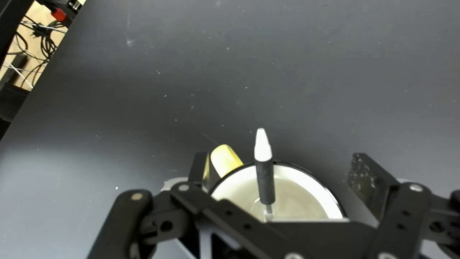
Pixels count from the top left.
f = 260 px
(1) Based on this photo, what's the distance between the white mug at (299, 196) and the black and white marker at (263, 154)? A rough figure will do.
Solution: 4 cm
